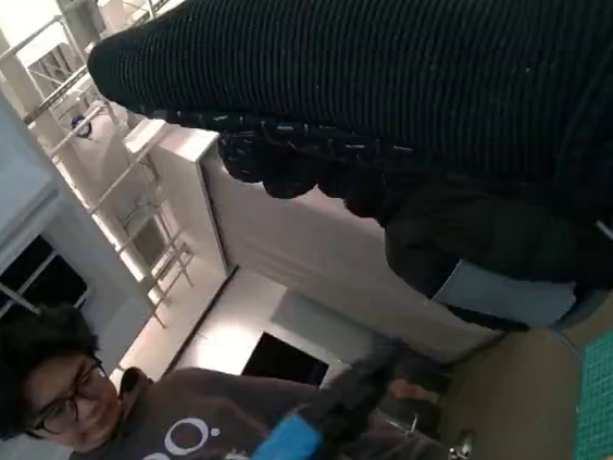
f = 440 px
What's the camera depth reading for the surface at (436, 188)? -> about 4.5 feet
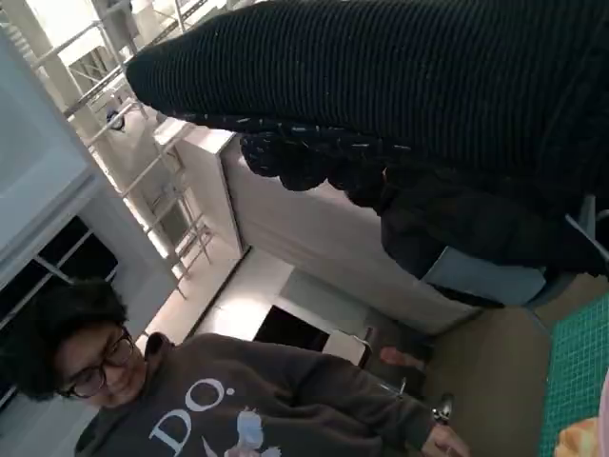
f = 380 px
What's the camera depth reading for the surface at (395, 216)? -> about 4.7 feet
